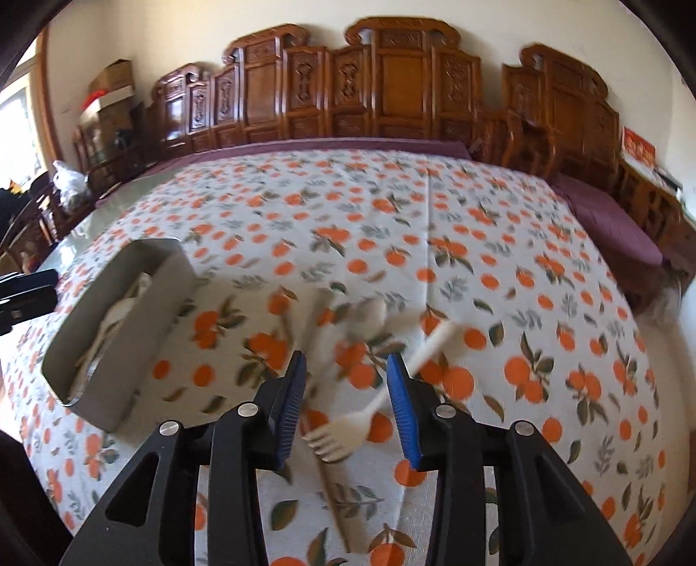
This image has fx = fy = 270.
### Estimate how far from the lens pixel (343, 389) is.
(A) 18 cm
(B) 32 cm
A

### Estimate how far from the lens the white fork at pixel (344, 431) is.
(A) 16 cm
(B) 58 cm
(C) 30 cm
A

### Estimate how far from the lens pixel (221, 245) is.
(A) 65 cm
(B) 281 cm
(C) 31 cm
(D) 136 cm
C

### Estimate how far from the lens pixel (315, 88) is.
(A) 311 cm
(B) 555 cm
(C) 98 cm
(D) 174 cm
C

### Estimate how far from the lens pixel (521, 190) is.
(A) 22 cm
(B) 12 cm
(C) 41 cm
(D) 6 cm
C

